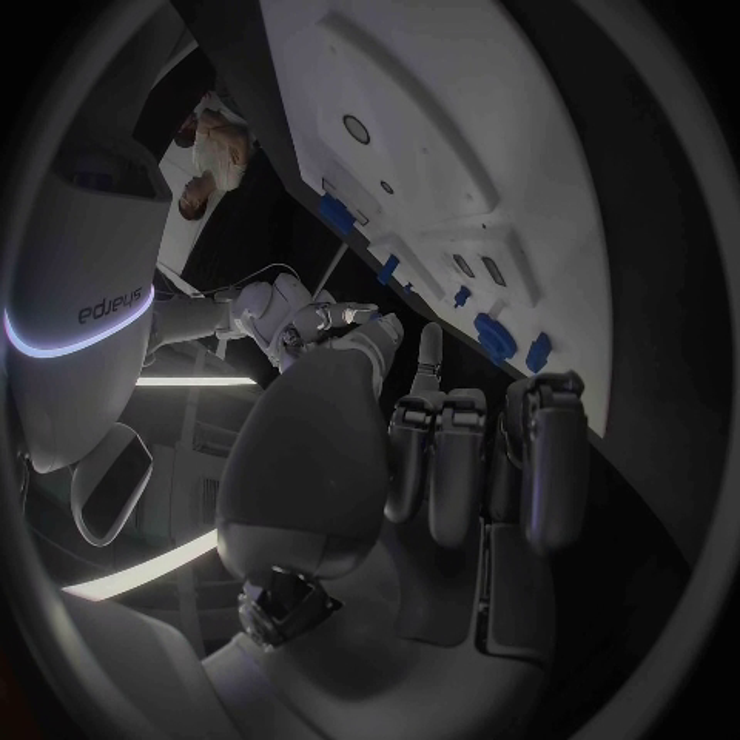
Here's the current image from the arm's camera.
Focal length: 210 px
> What's the distance from my viewpoint to pixel [524, 247]? Tell me briefly.
Its depth is about 94 mm.
> What's the distance from my viewpoint to pixel [528, 222]? Tell me briefly.
Its depth is about 79 mm.
> What's the distance from my viewpoint to pixel [312, 228]? Tell me briefly.
Its depth is about 1222 mm.
> What's the distance from my viewpoint to pixel [418, 230]? Tell me briefly.
Its depth is about 195 mm.
> What's the distance from my viewpoint to pixel [507, 330]? Tell me briefly.
Its depth is about 202 mm.
